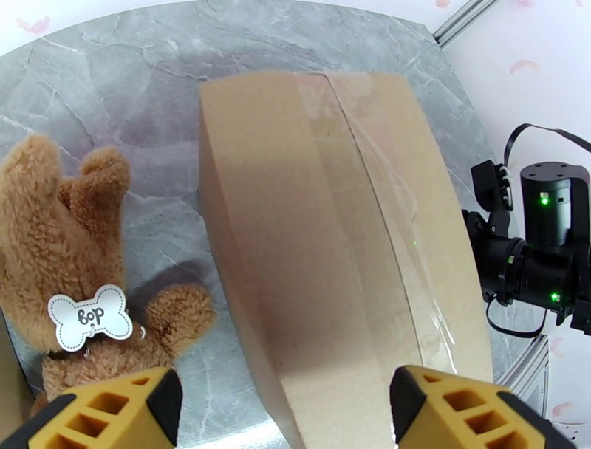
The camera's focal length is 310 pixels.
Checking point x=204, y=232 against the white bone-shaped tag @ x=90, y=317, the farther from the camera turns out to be point x=204, y=232.
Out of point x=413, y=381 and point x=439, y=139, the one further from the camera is point x=439, y=139.
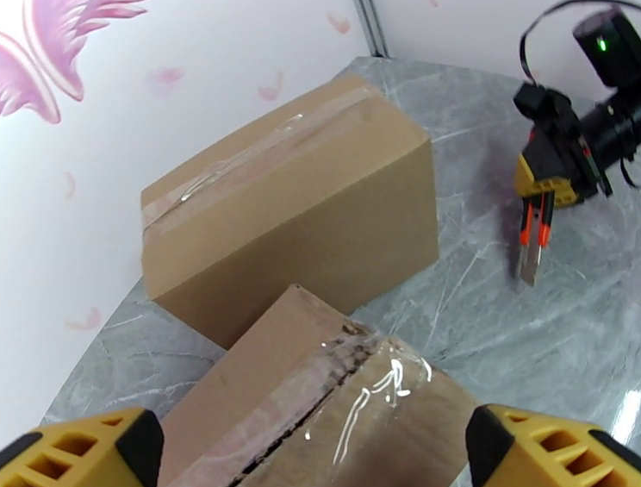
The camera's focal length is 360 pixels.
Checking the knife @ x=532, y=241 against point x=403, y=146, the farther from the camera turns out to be the knife @ x=532, y=241.
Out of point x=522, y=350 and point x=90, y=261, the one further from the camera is point x=90, y=261.
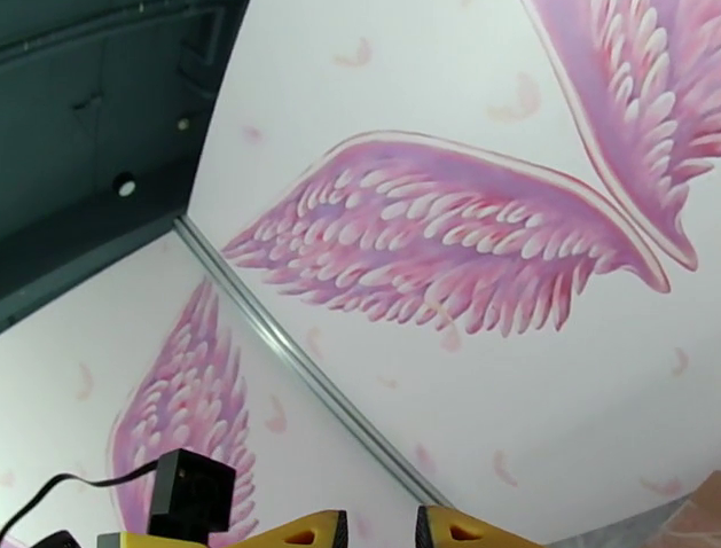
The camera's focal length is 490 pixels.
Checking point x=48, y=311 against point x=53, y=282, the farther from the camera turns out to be point x=53, y=282.
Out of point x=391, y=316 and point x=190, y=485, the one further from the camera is point x=391, y=316.
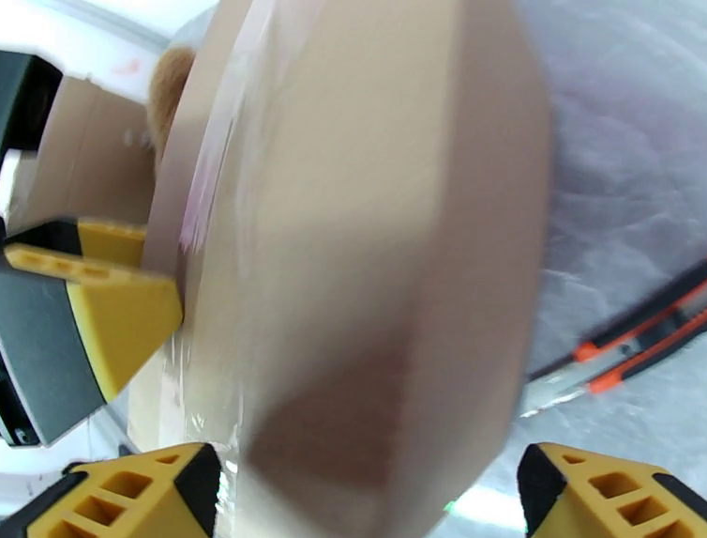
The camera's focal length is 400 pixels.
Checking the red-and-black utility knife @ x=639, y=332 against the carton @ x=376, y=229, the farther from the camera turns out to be the red-and-black utility knife.
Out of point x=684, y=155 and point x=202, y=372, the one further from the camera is point x=684, y=155.
